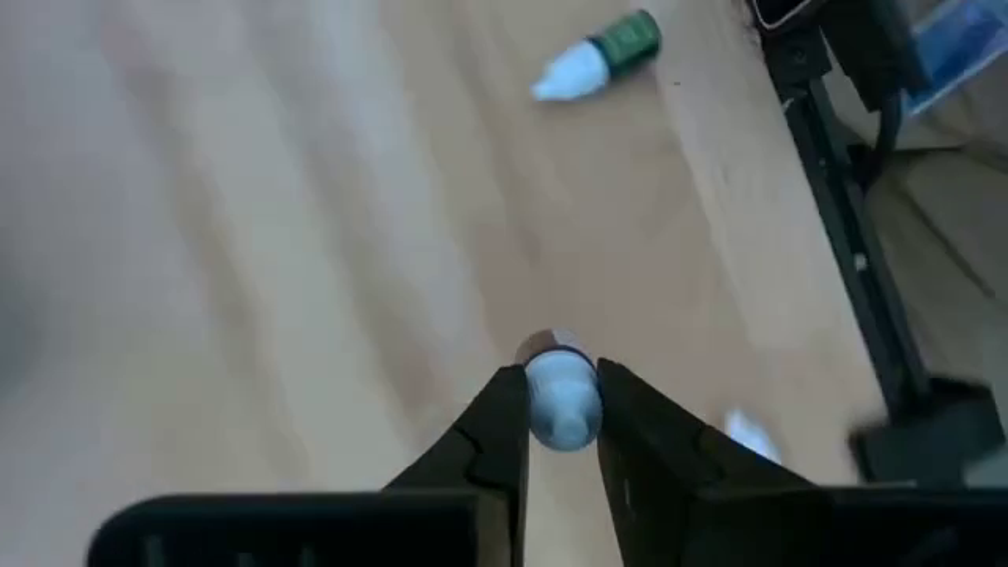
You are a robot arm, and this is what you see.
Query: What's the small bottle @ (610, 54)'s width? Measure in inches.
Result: 0.7 in
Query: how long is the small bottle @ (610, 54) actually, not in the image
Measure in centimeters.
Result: 4.9 cm
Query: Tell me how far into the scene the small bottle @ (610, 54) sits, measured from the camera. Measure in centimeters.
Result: 17.8 cm
